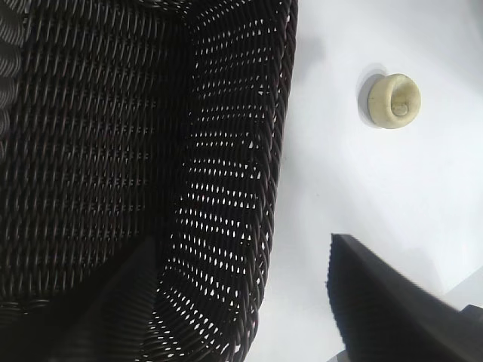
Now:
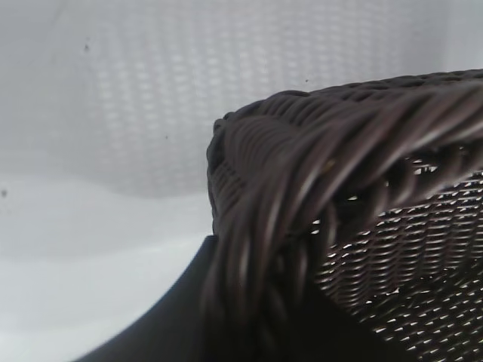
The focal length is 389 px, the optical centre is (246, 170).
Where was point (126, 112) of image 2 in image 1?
out of view
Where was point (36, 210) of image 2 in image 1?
out of view
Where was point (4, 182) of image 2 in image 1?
out of view
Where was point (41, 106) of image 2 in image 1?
out of view
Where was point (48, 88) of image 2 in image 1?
out of view
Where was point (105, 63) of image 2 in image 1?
out of view
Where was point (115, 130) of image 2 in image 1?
out of view
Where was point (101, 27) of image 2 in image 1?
out of view
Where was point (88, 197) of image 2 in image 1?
out of view
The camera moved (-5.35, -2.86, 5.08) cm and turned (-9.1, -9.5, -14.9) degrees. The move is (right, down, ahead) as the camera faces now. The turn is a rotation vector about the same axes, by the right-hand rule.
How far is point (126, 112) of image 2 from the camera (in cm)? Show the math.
Same point in image 1: out of view, so can't triangulate
Estimated depth: about 25.3 cm
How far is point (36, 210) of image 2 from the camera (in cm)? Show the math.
Same point in image 1: out of view, so can't triangulate
Estimated depth: about 25.4 cm
